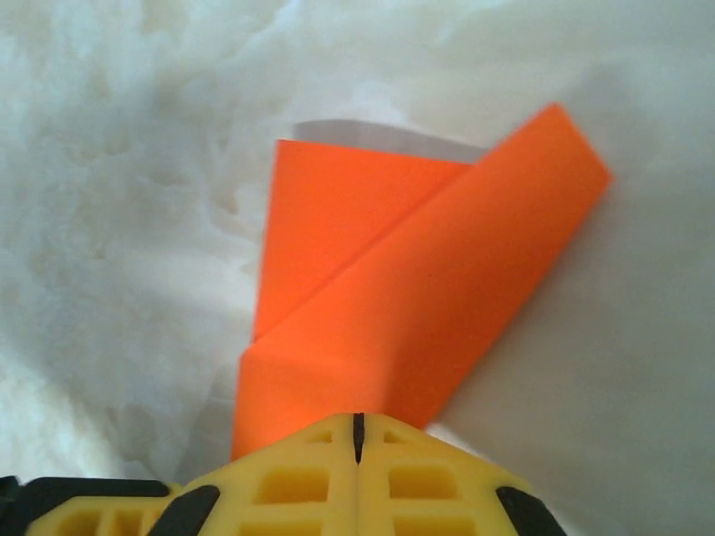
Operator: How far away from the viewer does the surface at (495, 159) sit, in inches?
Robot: 3.3 inches
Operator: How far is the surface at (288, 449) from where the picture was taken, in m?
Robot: 0.076 metres
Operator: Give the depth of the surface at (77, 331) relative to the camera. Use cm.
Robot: 20.4 centimetres
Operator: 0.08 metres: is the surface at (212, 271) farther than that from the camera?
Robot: Yes
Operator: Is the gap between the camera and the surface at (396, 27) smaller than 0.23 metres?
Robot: Yes
